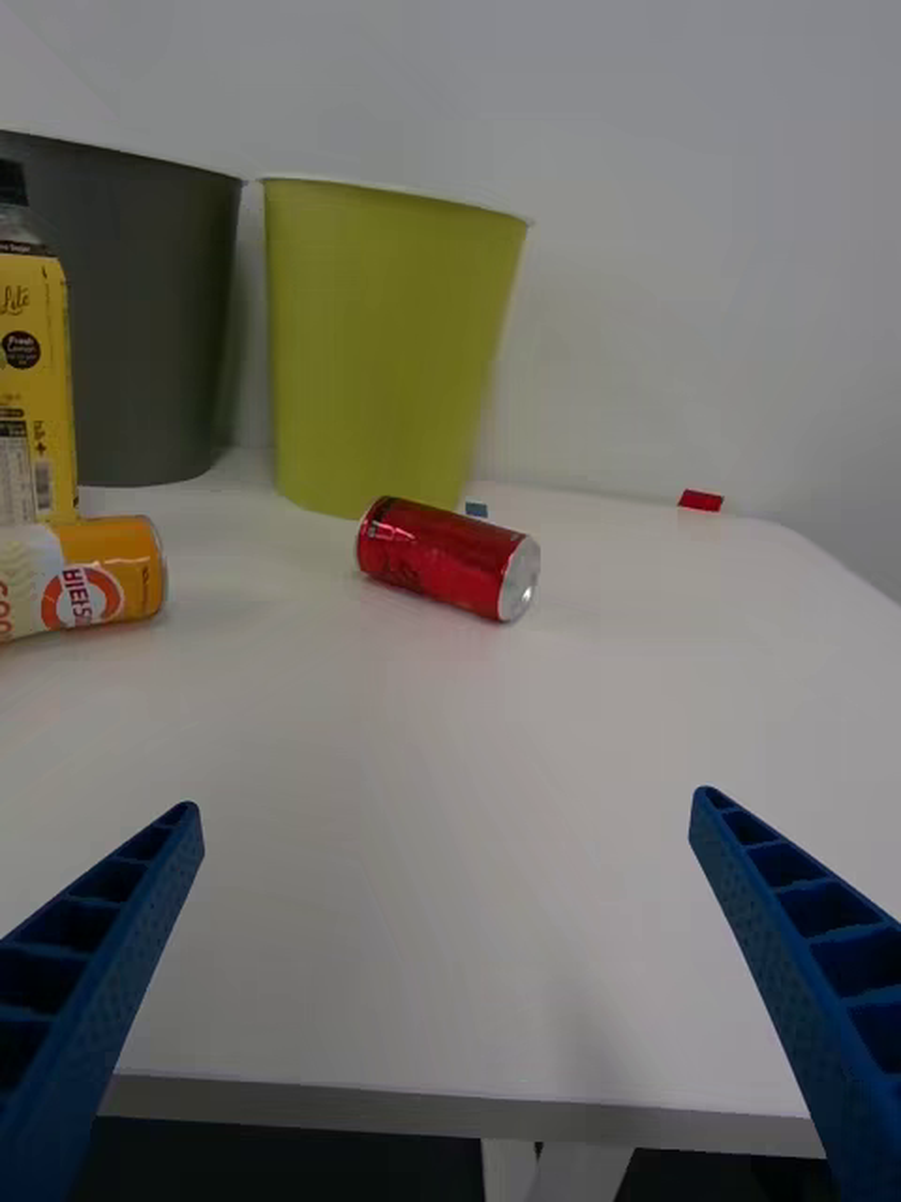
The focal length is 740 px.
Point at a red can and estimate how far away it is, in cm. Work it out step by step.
Position in the image: (447, 558)
Edge pixels: (358, 526), (534, 587)
Apparent span = sqrt((534 - 358)**2 + (587 - 526)**2) = 186 px
True span ~ 11.3 cm
Depth = focal length * true span / apparent span = 740 * 11.3 / 186 = 45.0 cm
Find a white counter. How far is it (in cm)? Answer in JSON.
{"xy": [468, 846], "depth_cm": 26.7}
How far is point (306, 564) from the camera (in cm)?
48.1
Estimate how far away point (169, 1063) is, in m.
0.18
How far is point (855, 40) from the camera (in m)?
0.58
